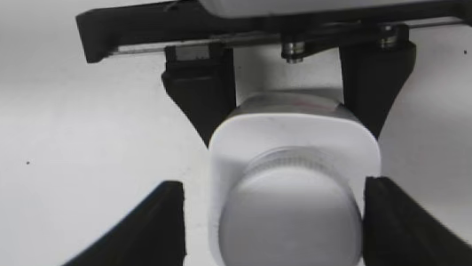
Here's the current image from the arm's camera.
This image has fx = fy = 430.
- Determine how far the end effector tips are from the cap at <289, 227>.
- approx. 1.2 cm
